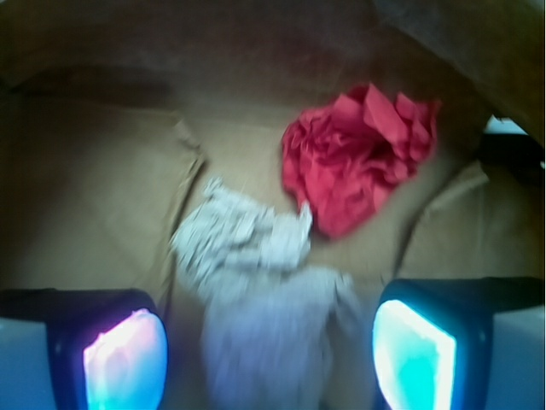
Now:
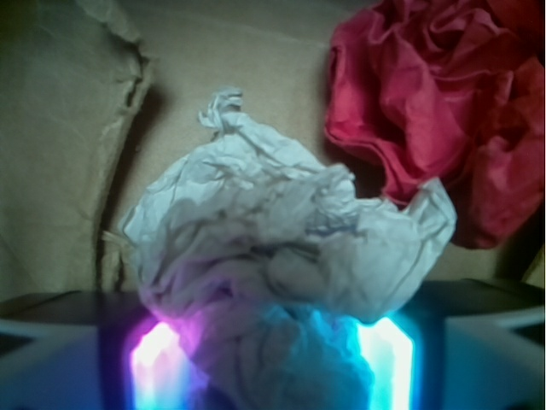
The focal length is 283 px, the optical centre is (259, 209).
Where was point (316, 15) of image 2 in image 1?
[281, 115]
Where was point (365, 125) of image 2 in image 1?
[300, 178]
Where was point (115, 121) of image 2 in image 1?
[185, 180]
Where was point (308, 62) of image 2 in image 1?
[277, 141]
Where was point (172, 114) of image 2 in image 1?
[208, 173]
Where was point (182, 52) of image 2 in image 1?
[211, 141]
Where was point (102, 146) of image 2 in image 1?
[176, 192]
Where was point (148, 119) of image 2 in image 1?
[196, 176]
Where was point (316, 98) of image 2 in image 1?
[282, 160]
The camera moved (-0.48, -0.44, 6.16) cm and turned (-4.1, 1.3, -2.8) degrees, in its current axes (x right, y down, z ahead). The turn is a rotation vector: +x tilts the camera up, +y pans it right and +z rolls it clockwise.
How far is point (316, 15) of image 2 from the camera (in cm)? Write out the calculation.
Same point in image 1: (281, 115)
Lens distortion: too large to triangulate
Depth by eye ≈ 7.0 cm
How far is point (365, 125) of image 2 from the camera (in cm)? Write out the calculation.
Same point in image 1: (300, 178)
Lens distortion: small
Corrected for the turn = (300, 178) rotated by (4.1, -1.3, 2.8) degrees = (296, 159)
Parallax in x = 296 - 365 = -69 px
Pixels from centre = 296 - 259 = 37 px
Depth = (focal length · move right - pixels from centre · move ahead) / parallax = (283 · (-0.48) - 37 · 6.16) / (-69) = (-135.84 - 227.92) / (-69) = -363.76 / (-69) = 5.3 cm
